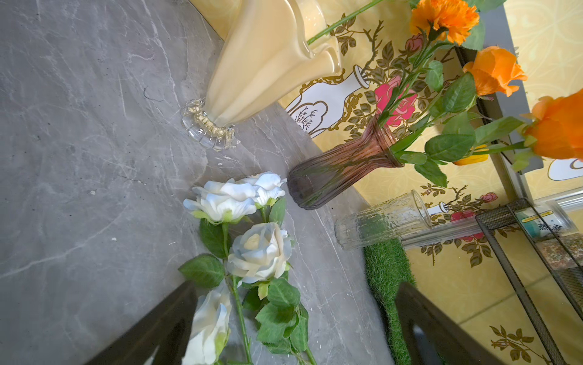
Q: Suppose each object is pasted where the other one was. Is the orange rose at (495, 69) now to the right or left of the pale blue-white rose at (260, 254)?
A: Left
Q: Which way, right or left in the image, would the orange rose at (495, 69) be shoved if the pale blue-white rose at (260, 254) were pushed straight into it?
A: Right
